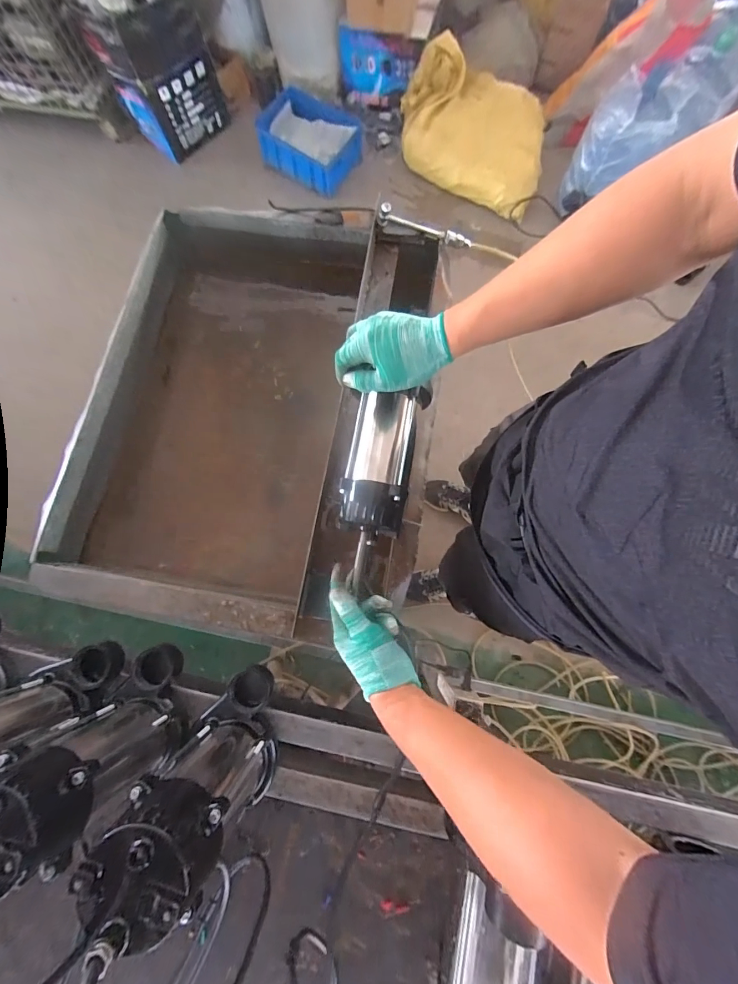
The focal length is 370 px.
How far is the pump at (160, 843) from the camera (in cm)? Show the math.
Edge pixels: (273, 685), (81, 969)
Actual size ≈ 36.4 cm
Size in pixels = sqrt((273 - 81)^2 + (969 - 685)^2) = 343 px
Depth = focal length * actual size / size in pixels = 370 * 36.4 / 343 = 39.3 cm
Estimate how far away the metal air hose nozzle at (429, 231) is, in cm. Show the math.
Edge pixels: (377, 209), (470, 248)
Actual size ≈ 18.1 cm
Size in pixels = sqrt((470 - 377)^2 + (248 - 209)^2) = 101 px
Depth = focal length * actual size / size in pixels = 370 * 18.1 / 101 = 66.3 cm
